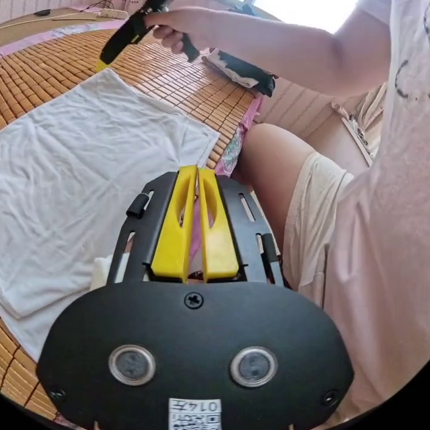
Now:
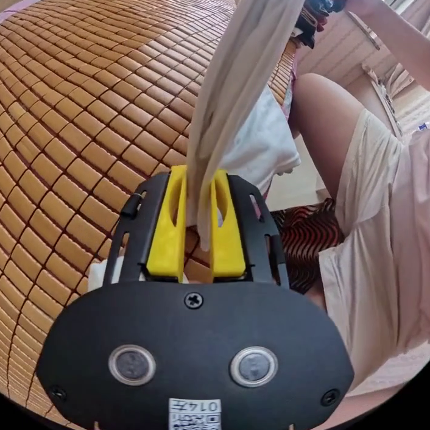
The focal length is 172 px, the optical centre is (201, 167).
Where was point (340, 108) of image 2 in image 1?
[285, 158]
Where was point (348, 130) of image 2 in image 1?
[291, 180]
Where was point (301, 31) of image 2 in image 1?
[256, 82]
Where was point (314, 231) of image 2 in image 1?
hidden
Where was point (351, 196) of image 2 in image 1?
[295, 254]
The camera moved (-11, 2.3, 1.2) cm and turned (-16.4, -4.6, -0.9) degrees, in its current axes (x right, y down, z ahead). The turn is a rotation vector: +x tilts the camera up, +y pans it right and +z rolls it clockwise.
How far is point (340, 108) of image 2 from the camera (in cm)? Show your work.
In image 1: (285, 158)
Lens distortion: too large to triangulate
Depth by eye: about 31.0 cm
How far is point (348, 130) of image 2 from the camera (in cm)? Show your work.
In image 1: (291, 180)
Lens distortion: too large to triangulate
Depth by eye: about 28.4 cm
